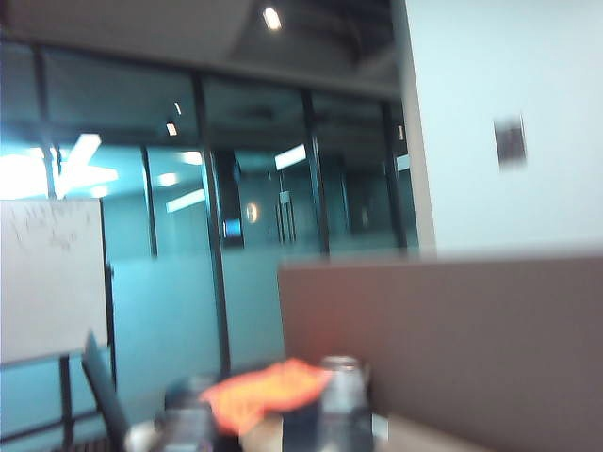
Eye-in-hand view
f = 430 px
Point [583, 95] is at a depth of 1.60m.
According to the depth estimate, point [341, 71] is 3.24m from the camera.
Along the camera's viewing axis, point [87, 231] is 1.64m out.
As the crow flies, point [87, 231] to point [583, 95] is 1.93m.
